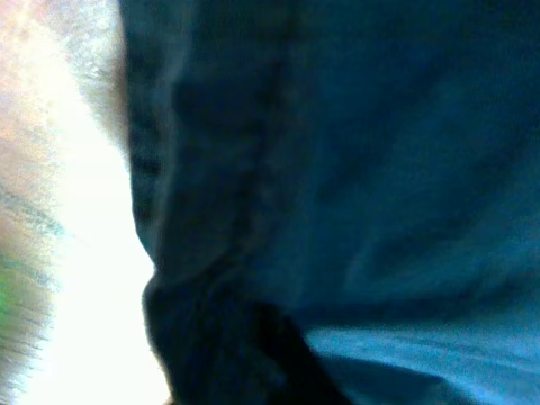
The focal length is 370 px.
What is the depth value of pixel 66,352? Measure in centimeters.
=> 10.3 cm
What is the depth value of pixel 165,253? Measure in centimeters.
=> 7.4 cm
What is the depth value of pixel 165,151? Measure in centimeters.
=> 6.2 cm
